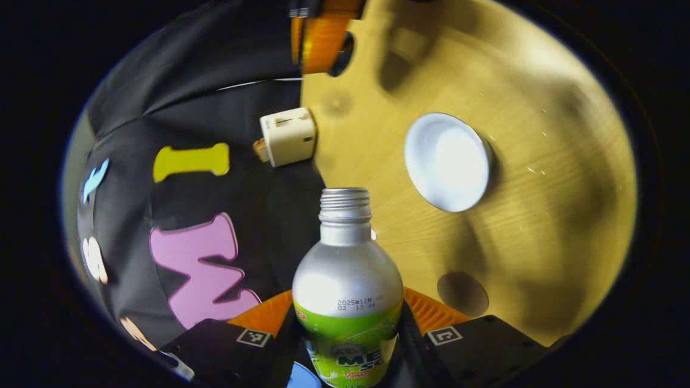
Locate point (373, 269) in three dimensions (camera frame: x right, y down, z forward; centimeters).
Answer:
(1.3, 3.8, 7.9)

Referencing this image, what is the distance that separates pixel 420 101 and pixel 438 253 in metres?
0.21

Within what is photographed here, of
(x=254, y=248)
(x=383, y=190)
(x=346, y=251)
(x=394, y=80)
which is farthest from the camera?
(x=254, y=248)

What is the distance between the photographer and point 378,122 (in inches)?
10.00

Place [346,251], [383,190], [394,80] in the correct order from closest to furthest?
[346,251] → [394,80] → [383,190]

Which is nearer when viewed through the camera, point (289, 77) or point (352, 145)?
point (352, 145)

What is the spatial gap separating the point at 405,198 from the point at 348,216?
0.19m

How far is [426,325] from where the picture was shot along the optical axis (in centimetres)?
6.7

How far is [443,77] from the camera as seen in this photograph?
0.12m

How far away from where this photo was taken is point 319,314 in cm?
7.1

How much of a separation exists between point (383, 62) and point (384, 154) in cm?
15.0

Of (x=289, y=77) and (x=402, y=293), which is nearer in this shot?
(x=402, y=293)

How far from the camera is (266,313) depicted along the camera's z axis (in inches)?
3.18

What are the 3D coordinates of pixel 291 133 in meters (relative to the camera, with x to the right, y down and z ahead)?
(-0.148, -0.189, 0.493)

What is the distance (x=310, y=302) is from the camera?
0.07 m

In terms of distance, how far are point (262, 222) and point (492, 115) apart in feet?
1.74

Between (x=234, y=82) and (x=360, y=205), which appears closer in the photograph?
(x=360, y=205)

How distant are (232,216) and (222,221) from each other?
0.106 feet

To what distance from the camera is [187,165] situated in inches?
18.13

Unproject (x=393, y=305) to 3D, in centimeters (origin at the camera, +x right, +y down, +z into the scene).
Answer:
(2.3, 6.0, 7.5)

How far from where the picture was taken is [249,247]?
16.91 inches

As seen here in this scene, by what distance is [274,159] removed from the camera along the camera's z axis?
54.8 cm

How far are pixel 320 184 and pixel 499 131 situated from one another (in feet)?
1.77
